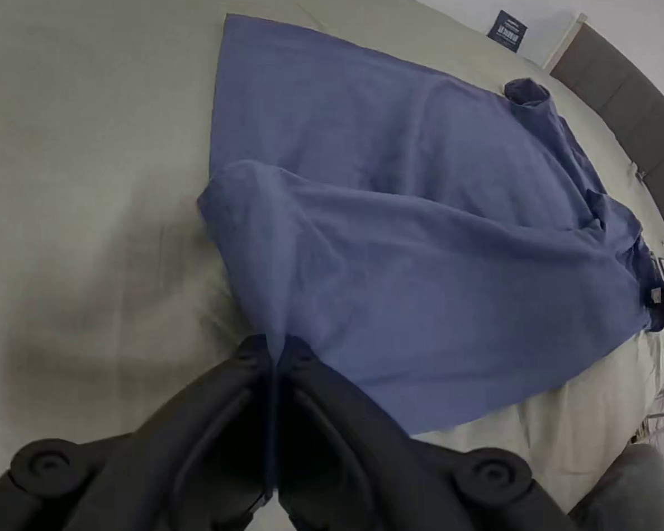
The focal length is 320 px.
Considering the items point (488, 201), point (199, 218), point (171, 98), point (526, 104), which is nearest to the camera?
point (199, 218)

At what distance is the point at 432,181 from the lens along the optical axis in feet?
0.775

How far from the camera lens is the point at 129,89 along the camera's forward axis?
16.7cm

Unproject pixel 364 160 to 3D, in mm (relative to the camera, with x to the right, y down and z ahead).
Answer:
(24, -73, 215)

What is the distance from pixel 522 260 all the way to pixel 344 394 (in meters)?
0.210

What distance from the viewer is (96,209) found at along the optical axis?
129 millimetres

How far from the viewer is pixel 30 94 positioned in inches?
5.10

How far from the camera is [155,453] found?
5.3 cm

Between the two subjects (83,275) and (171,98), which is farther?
(171,98)

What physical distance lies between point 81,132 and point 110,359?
0.139 meters

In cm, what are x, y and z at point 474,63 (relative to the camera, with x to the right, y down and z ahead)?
(30.1, -37.6, 50.5)

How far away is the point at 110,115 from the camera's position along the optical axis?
0.152 metres

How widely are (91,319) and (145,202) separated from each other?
67 millimetres

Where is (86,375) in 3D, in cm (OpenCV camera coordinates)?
(-9.9, 5.3, 10.3)

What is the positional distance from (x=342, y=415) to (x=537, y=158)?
44.4 centimetres

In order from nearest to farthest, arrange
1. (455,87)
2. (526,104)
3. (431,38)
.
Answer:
(455,87) → (526,104) → (431,38)

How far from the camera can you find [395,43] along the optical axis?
0.382 metres

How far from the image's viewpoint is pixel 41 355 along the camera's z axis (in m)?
0.095

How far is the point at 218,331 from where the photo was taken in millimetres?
137

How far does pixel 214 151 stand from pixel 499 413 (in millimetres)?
255

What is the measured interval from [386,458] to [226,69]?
265mm

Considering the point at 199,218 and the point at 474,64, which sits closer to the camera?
the point at 199,218

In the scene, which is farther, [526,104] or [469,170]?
[526,104]
